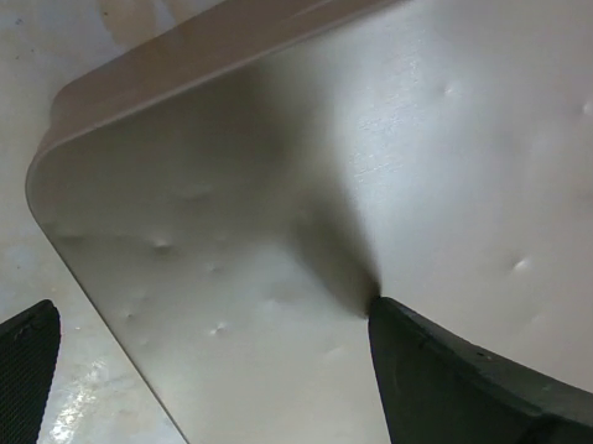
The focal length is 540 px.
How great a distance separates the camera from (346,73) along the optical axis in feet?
0.43

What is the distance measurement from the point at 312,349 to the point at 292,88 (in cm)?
7.7

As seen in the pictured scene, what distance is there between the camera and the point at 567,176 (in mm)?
169

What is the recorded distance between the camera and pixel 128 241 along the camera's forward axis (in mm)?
129

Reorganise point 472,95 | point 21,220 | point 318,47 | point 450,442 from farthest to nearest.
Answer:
point 21,220 → point 472,95 → point 318,47 → point 450,442

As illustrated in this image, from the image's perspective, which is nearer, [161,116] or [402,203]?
[161,116]

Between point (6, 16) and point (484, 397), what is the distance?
0.505ft

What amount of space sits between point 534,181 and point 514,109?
2.4cm

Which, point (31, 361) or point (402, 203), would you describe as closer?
point (31, 361)

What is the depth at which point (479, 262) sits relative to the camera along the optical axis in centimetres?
17.2

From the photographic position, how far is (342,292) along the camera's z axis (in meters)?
0.15

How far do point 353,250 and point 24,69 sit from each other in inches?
4.41

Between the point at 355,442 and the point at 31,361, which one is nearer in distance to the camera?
the point at 31,361

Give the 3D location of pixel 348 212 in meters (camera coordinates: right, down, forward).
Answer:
(0.013, -0.002, 0.145)

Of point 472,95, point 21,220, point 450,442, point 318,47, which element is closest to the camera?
point 450,442

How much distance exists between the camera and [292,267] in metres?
0.15

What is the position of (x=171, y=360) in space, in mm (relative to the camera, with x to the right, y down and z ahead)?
(-36, 40, 148)

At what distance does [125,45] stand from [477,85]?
0.10m

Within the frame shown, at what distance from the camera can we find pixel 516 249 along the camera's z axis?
175 mm

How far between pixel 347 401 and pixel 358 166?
8.1cm

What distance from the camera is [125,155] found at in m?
0.12

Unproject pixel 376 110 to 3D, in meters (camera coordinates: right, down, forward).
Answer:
(0.019, -0.027, 0.137)

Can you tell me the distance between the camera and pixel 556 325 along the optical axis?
19.8 cm
